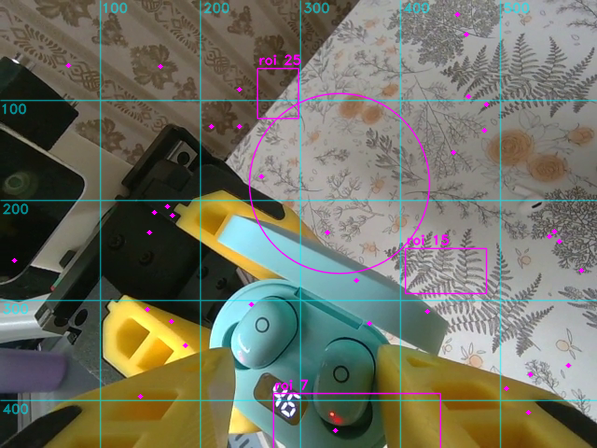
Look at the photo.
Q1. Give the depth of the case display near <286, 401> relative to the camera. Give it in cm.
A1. 9.9 cm

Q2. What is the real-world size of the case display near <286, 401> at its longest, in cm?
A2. 1.5 cm

